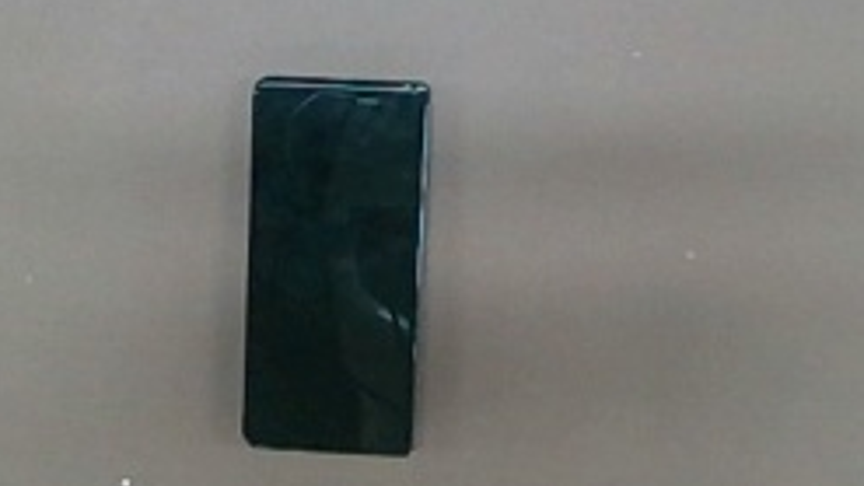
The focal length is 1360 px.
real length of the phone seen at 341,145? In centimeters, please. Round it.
Roughly 15 centimeters.
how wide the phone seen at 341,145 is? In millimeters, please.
Around 71 millimeters across.
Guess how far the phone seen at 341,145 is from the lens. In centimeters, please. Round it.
Estimated at 55 centimeters.
